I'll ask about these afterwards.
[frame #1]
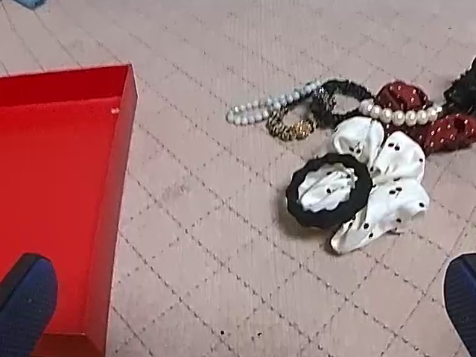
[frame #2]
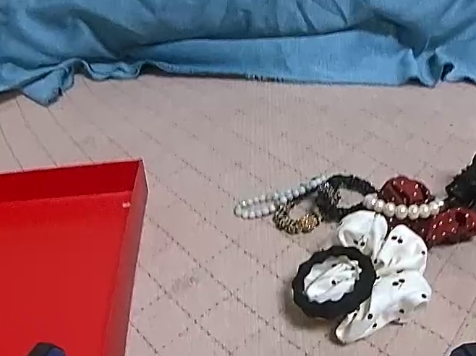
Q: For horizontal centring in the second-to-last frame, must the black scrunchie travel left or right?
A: left
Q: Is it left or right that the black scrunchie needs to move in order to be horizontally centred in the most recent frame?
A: left
